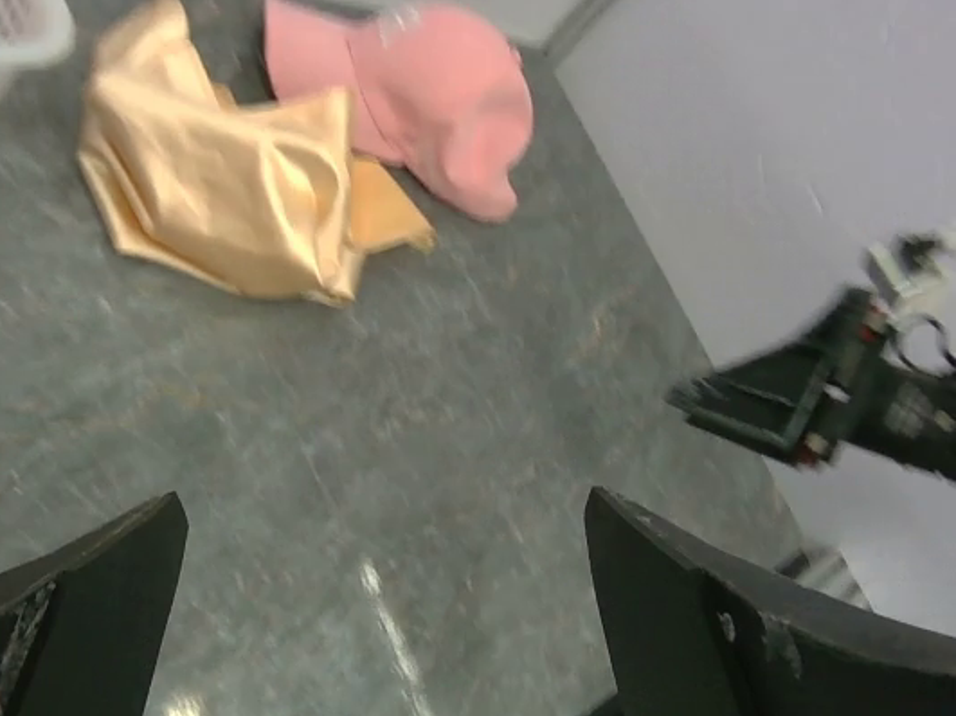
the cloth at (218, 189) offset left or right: 10.6 cm to the left.
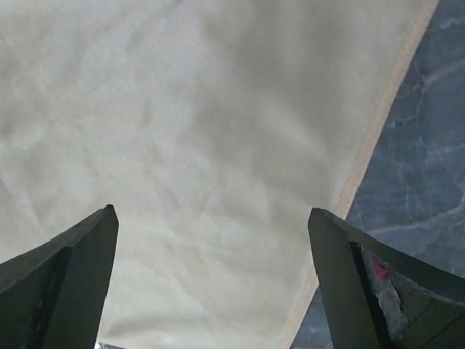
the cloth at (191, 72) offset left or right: 1.0 cm to the left.
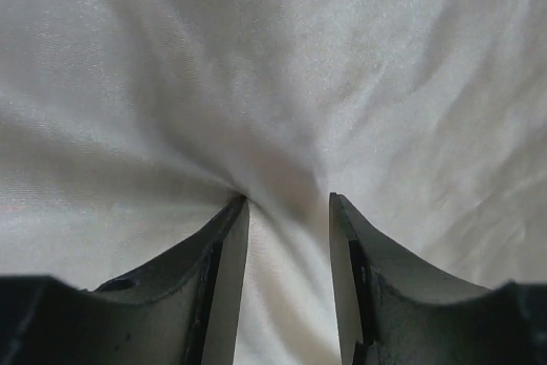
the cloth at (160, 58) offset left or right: 3.4 cm to the left.
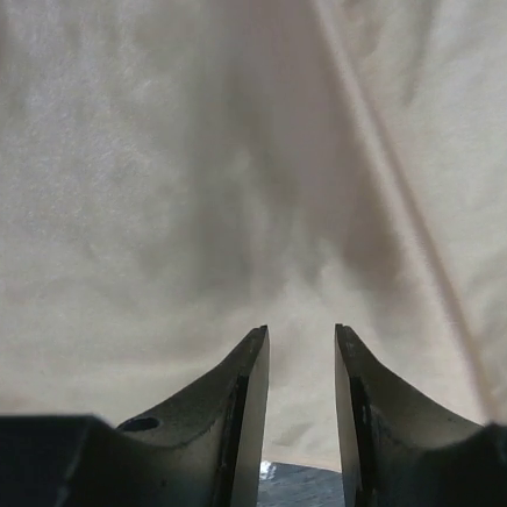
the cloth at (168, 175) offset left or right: 3.9 cm to the left.
